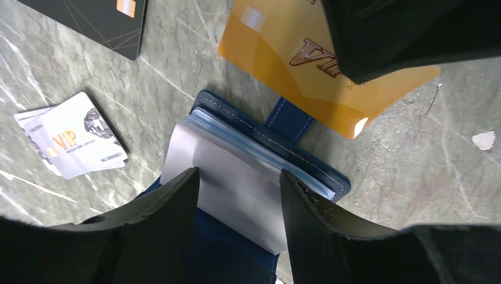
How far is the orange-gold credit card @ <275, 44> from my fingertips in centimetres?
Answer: About 7.3cm from the orange-gold credit card @ <275, 44>.
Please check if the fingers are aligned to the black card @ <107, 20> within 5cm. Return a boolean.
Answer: False
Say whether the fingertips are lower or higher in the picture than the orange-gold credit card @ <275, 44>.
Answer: The fingertips are lower in the picture.
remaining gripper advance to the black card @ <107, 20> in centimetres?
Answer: 6.2cm ahead.
